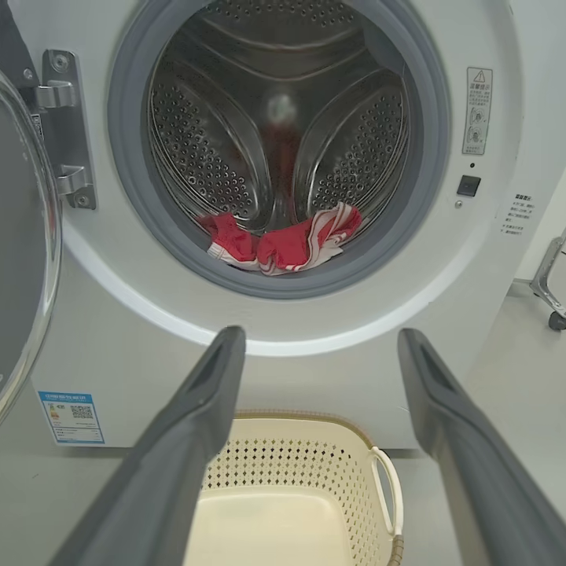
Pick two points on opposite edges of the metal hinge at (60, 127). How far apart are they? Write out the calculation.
Actual span ~ 13.7 cm
Endpoints: (49, 49), (73, 207)
Apparent span = sqrt((73 - 49)**2 + (207 - 49)**2) = 160 px
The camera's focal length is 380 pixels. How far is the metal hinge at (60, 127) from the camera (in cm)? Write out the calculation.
Depth = focal length * actual span / apparent span = 380 * 13.7 / 160 = 32.5 cm
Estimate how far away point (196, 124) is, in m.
0.677
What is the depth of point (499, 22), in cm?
31.8
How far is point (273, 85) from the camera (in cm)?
64.3
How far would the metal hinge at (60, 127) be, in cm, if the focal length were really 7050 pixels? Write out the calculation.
Depth = focal length * actual span / apparent span = 7050 * 13.7 / 160 = 603.7 cm
